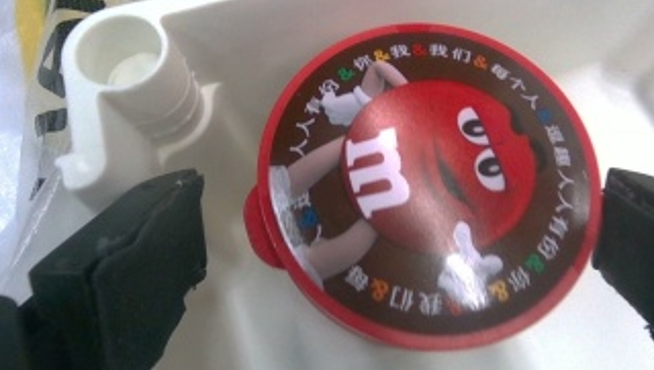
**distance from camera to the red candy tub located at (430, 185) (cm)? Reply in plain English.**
Close to 7.7 cm.

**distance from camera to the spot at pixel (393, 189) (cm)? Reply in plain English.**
Close to 7.7 cm.

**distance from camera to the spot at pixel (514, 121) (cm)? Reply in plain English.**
Close to 8.1 cm.

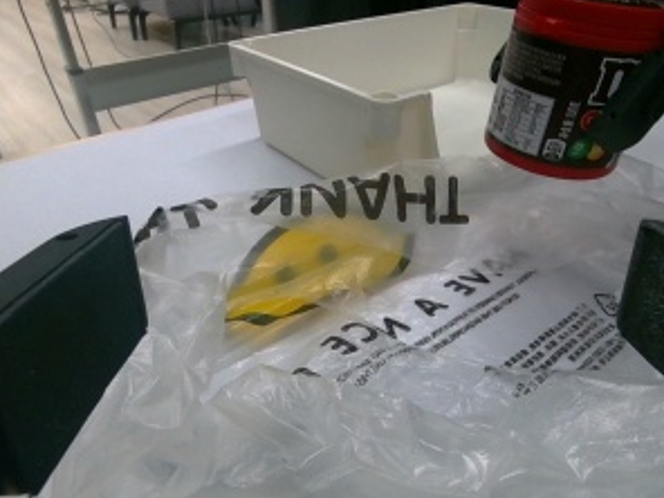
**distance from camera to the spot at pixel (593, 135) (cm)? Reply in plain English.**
Close to 20.1 cm.

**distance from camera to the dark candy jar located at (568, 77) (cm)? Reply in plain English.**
Close to 19.2 cm.

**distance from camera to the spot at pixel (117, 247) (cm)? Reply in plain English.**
Close to 8.2 cm.

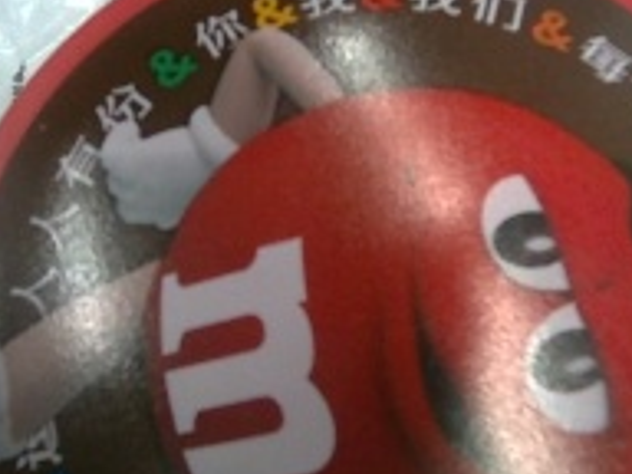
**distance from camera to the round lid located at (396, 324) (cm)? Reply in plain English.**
Close to 4.4 cm.

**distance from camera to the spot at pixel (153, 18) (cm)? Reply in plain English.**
Close to 4.8 cm.

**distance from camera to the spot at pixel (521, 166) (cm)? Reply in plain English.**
Close to 4.6 cm.

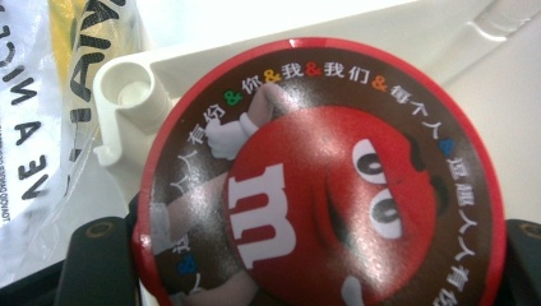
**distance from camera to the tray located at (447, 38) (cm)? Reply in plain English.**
Close to 14.4 cm.

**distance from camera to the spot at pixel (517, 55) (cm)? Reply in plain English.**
Close to 13.6 cm.

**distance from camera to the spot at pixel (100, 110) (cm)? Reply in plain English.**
Close to 8.6 cm.

